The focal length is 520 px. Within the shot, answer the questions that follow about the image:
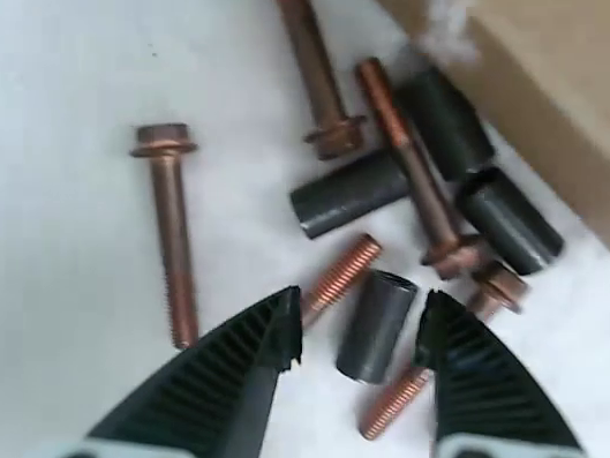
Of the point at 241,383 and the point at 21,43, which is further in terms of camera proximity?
the point at 21,43

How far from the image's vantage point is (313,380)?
7.17 inches

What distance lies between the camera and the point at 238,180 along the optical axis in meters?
0.169

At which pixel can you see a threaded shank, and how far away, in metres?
(341, 277), 0.165 metres

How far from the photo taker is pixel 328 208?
0.154 m

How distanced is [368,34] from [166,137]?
0.225ft

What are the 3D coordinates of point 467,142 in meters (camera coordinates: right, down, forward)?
(0.047, -0.025, 0.148)

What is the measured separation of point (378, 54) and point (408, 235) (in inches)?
2.31

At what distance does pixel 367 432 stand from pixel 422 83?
115 mm

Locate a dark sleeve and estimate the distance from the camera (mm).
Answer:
(378, 325), 162 mm

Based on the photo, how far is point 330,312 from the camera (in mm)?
177

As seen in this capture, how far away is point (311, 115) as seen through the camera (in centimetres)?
16.4

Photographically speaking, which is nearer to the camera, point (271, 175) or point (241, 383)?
point (241, 383)

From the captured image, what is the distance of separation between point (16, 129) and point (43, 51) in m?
0.026

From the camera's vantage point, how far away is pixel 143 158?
16.8cm

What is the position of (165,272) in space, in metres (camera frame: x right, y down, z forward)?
(-0.044, 0.014, 0.169)

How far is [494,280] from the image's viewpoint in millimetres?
160

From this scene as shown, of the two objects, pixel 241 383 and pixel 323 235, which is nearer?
pixel 241 383

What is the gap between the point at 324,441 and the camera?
18.6 cm
